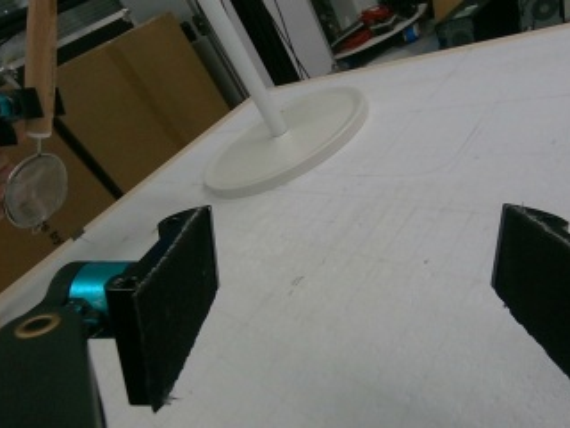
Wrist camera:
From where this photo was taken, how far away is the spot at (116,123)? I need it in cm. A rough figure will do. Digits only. 187
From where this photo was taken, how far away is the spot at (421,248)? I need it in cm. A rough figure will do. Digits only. 22
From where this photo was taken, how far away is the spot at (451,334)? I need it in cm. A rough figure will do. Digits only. 17
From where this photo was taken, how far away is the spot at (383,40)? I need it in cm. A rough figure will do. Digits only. 272
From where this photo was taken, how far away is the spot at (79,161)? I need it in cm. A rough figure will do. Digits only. 179
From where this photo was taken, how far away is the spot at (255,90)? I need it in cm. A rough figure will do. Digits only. 43
